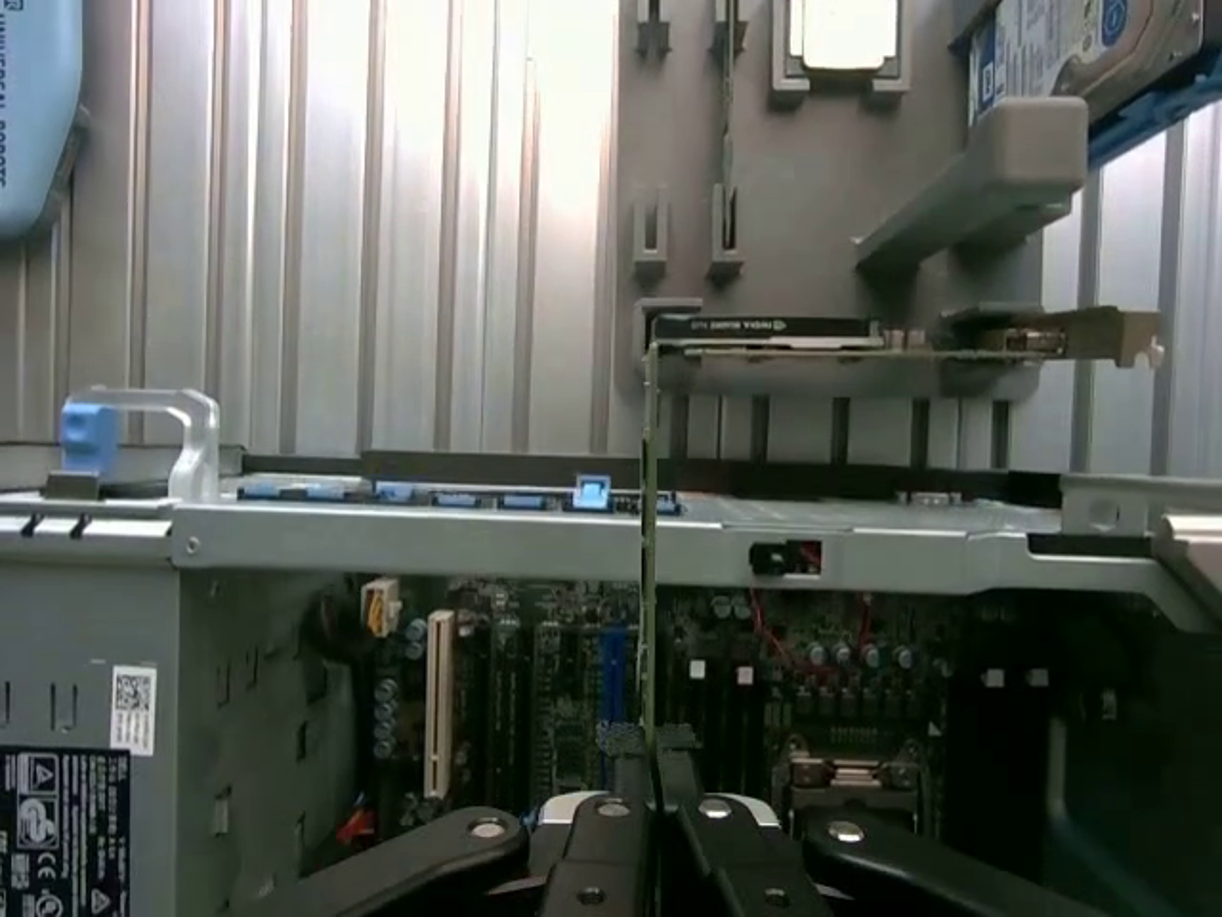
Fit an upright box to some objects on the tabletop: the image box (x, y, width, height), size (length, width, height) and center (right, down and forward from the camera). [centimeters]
- gray plastic holder: [857, 97, 231, 174]; [7.7, 3.0, 14.5]; [15.5, -9.6, 30.1] cm
- gray plastic holder: [632, 187, 38, 100]; [4.2, 1.6, 2.7]; [1.8, -10.5, 36.2] cm

